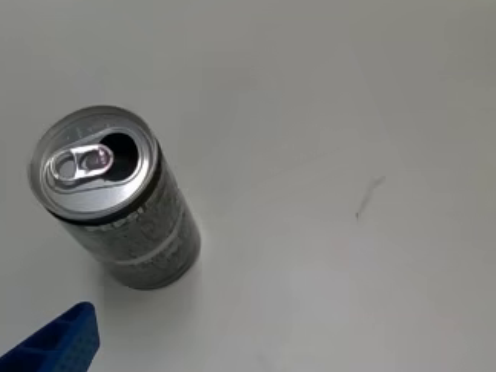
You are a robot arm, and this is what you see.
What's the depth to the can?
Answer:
0.238 meters.
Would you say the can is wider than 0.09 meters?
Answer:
No.
